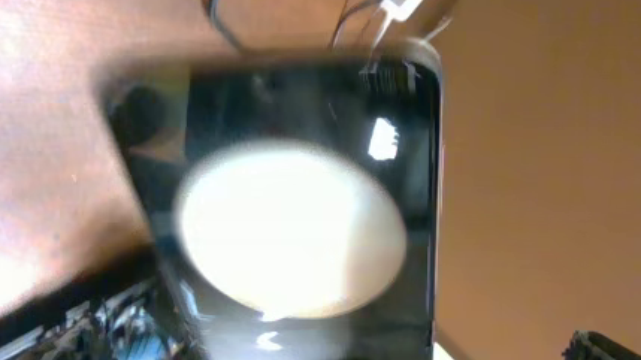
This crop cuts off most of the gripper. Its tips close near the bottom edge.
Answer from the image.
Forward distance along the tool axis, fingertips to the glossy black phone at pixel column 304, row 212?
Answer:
Looks like 3 centimeters.
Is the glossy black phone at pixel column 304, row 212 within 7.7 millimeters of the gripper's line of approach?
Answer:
no
